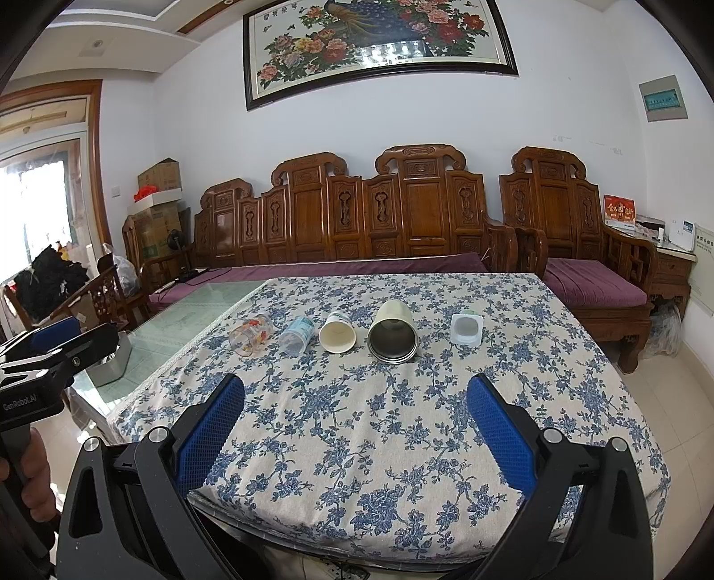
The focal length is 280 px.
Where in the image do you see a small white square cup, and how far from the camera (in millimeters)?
[467,329], 504 millimeters

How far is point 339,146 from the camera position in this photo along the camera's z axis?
1.509 meters

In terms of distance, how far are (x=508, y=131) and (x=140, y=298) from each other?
2.643m

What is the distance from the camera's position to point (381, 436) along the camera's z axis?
342mm

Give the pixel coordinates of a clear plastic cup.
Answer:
(297,335)

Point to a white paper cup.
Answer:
(337, 333)

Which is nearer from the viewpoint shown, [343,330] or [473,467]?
[473,467]

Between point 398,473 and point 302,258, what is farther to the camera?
point 302,258

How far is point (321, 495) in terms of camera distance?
0.265m

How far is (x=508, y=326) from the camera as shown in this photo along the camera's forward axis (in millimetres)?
544

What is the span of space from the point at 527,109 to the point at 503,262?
3.553 feet

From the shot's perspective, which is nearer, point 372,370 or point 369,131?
point 372,370

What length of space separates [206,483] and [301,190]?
166.1cm

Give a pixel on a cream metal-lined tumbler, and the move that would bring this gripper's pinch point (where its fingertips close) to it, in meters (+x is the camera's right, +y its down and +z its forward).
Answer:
(393, 333), offset (0.067, 0.022, 0.362)

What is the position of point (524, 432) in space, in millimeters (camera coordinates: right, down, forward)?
(55, 43, 69)

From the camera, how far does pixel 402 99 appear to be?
1.294 m

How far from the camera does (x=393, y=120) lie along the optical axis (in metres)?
1.363

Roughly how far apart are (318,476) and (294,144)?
1.821 metres

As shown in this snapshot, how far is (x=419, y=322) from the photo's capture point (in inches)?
24.19

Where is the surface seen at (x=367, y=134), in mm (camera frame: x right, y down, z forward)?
(75, -999, 1440)

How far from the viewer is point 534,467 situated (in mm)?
56
